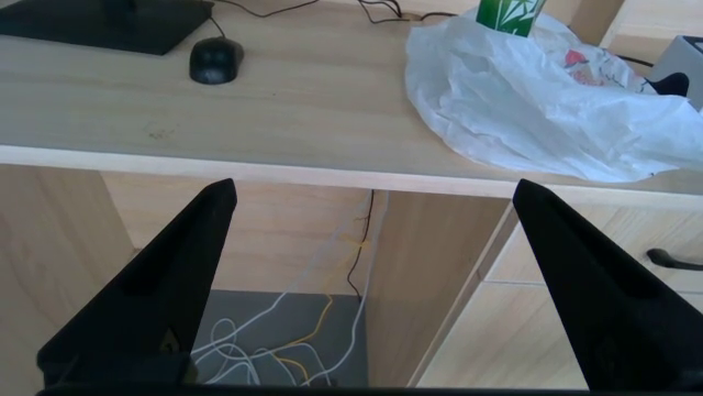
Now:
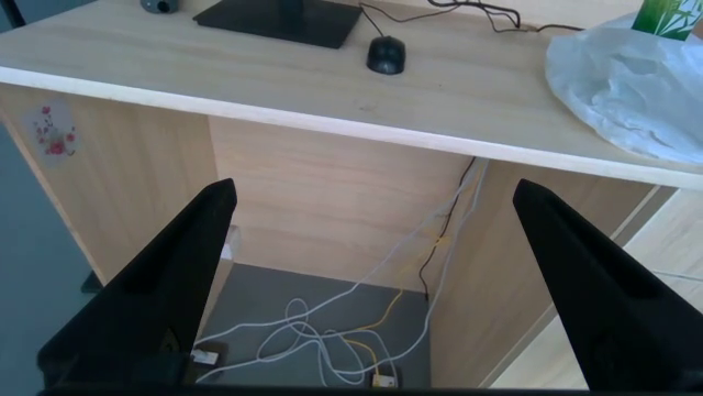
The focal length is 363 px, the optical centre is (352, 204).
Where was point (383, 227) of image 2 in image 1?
[303, 235]
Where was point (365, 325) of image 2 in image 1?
[298, 338]
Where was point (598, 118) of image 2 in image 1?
[443, 123]
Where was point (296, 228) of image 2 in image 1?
hidden
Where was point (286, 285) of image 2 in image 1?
[210, 305]
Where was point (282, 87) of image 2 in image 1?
[57, 113]
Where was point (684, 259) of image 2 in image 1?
hidden
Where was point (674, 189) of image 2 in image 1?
hidden
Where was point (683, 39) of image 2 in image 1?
[526, 28]
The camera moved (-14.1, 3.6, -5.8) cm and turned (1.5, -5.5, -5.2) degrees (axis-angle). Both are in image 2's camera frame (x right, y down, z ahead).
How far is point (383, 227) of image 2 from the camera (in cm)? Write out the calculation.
Match in image 1: (303, 235)
Lens distortion: small
With the camera's turn undone = (303, 235) rotated by (-1.5, 5.5, 5.2) degrees = (335, 241)
Parallax in x = 335 - 383 = -48 px
Pixels from centre = 335 - 352 = -17 px
Depth = (focal length * move right - pixels from centre * move ahead) / parallax = (363 * (-14.1) - (-17) * (-5.8)) / (-48) = (-5118.3 - 98.6) / (-48) = -5216.9 / (-48) = 108.7 cm
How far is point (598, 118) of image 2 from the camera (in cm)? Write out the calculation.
Match in image 1: (443, 123)
Lens distortion: small
With the camera's turn undone = (443, 123) rotated by (-1.5, 5.5, 5.2) degrees = (487, 141)
Parallax in x = 487 - 598 = -111 px
Pixels from centre = 487 - 352 = 135 px
Depth = (focal length * move right - pixels from centre * move ahead) / parallax = (363 * (-14.1) - 135 * (-5.8)) / (-111) = (-5118.3 - (-783)) / (-111) = -4335.3 / (-111) = 39.1 cm
